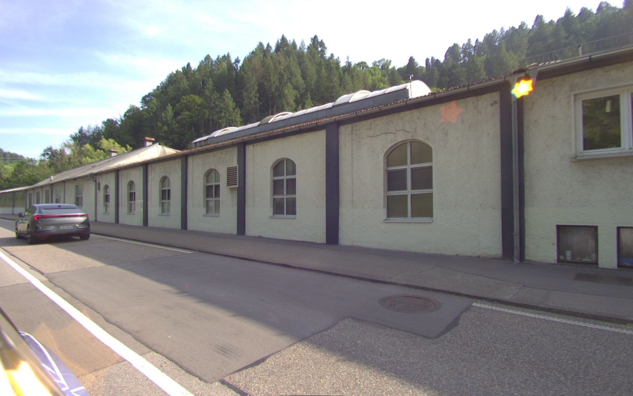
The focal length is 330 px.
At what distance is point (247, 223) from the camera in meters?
13.7

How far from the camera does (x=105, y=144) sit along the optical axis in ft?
257

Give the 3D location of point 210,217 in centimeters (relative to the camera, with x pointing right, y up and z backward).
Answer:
(-478, -96, -1550)

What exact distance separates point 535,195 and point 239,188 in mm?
10435

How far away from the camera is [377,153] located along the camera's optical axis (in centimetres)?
971

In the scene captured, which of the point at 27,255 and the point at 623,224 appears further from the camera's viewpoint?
the point at 27,255

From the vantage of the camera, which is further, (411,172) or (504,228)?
(411,172)

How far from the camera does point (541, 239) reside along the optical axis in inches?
277

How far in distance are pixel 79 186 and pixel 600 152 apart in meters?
35.6

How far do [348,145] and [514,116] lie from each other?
4.55 m

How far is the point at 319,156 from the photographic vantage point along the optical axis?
36.6 feet

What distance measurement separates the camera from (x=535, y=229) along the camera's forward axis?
7.12m

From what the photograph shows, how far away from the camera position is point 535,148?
7161 millimetres

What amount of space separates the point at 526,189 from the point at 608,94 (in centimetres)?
228

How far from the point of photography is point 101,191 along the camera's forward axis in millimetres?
26258

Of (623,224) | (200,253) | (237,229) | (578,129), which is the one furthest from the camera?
(237,229)

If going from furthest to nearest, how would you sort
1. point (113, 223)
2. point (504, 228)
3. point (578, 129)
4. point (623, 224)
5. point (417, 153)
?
1. point (113, 223)
2. point (417, 153)
3. point (504, 228)
4. point (578, 129)
5. point (623, 224)

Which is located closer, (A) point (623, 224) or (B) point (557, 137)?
(A) point (623, 224)

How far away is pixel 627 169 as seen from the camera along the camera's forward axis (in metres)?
6.21

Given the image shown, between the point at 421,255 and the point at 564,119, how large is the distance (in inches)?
170

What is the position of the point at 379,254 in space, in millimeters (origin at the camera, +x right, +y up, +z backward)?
(1909, -1559, -9230)

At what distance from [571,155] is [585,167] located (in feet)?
1.08

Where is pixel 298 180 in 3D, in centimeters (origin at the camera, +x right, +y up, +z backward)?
(-45, 59, -1179)
